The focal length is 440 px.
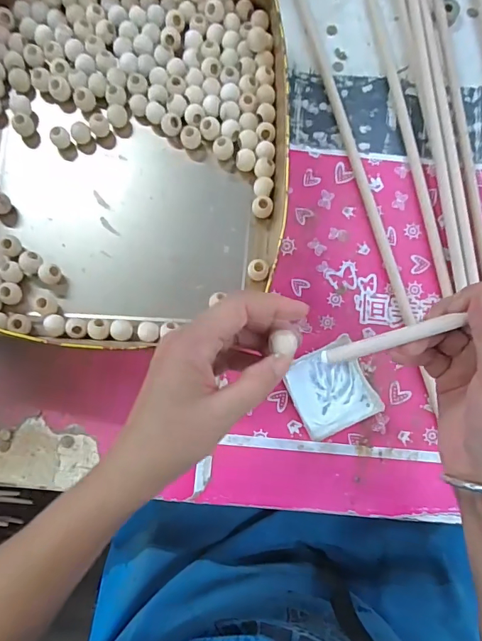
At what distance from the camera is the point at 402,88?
0.488 metres

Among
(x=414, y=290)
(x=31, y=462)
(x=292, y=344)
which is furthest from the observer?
(x=414, y=290)

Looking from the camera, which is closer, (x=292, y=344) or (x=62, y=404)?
(x=292, y=344)

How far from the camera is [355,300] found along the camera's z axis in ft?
1.415

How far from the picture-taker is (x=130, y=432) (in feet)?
0.846

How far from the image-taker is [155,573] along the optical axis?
1.336 ft

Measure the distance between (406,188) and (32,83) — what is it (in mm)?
375

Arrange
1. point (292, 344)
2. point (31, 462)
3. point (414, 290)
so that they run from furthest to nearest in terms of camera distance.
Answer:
point (414, 290) → point (31, 462) → point (292, 344)

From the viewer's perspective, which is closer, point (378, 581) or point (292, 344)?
point (292, 344)

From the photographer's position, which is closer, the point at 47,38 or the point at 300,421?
the point at 300,421

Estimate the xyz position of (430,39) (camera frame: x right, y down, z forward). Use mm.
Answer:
(193, -280, 492)

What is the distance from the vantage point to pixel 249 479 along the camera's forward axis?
1.267 feet

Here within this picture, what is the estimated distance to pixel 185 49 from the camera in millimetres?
461

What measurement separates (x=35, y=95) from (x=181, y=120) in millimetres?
145

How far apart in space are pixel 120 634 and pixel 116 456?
0.819 feet

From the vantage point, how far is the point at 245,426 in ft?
1.290

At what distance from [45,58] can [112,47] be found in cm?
6.5

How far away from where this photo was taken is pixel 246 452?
395 mm

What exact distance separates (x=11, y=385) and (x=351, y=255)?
1.122 feet

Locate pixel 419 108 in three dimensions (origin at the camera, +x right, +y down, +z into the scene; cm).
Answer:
(18.3, -21.0, 48.2)

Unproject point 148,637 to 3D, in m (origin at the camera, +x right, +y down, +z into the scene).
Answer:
(-0.083, 0.285, 0.355)

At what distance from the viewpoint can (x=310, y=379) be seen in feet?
1.330

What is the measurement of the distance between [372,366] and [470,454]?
15.0 centimetres
